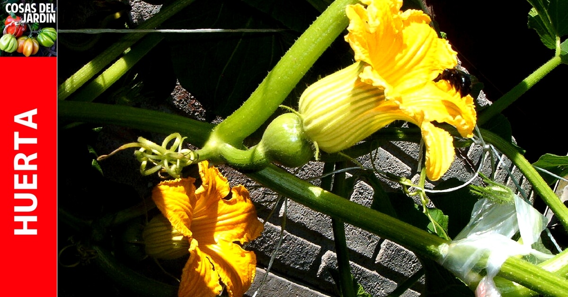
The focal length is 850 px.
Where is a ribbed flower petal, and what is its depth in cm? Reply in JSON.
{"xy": [226, 219], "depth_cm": 60.6}
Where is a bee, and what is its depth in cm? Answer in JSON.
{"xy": [457, 80], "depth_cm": 61.1}
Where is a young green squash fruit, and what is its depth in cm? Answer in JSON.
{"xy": [286, 141], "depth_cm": 51.4}
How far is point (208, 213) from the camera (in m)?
0.604
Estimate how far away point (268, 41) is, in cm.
72.5
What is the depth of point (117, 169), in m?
0.737
